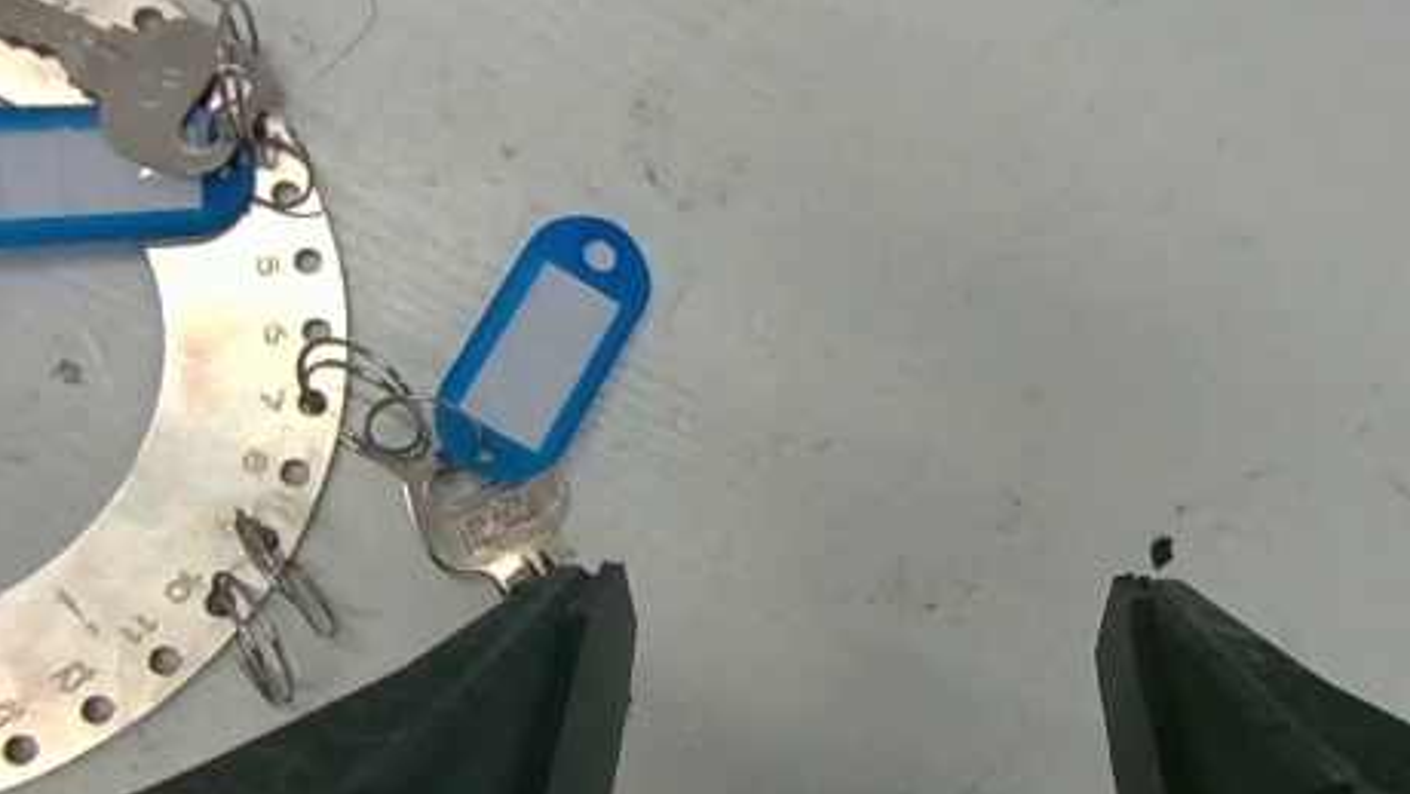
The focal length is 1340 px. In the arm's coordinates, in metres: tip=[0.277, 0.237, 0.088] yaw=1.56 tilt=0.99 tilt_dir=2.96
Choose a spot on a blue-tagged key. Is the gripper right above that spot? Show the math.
Blue-tagged key: at (7, 173)
Going straight down, the gripper lands at: (740, 580)
Gap right in the picture: about -0.115 m
Gap up in the picture: about 0.062 m
Picture right, in the arm's axes = (cos(yaw), sin(yaw)) = (cos(1.56), sin(1.56)) = (0.011, 1.000)
Picture up, in the arm's axes = (-sin(yaw), cos(yaw)) = (-1.000, 0.011)
Move = gap right * picture right + gap up * picture up = -0.115 * (0.011, 1.000) + 0.062 * (-1.000, 0.011) = (-0.063, -0.114) m
New position = tip + move = (0.277, 0.237) + (-0.063, -0.114) = (0.214, 0.123) m
Length of the move = sqrt((-0.063)^2 + (-0.114)^2) = 0.130 m
Lined up (within 0.02 m)? 0.130 >= 0.02, so no
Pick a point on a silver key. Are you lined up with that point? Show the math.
Silver key: at (145, 72)
Going straight down, the gripper lands at: (740, 580)
Gap right in the picture: about -0.097 m
Gap up in the picture: about 0.080 m
Picture right, in the arm's axes = (cos(yaw), sin(yaw)) = (cos(1.56), sin(1.56)) = (0.011, 1.000)
Picture up, in the arm's axes = (-sin(yaw), cos(yaw)) = (-1.000, 0.011)
Move = gap right * picture right + gap up * picture up = -0.097 * (0.011, 1.000) + 0.080 * (-1.000, 0.011) = (-0.081, -0.096) m
New position = tip + move = (0.277, 0.237) + (-0.081, -0.096) = (0.196, 0.141) m
Length of the move = sqrt((-0.081)^2 + (-0.096)^2) = 0.126 m
Lined up (within 0.02 m)? 0.126 >= 0.02, so no
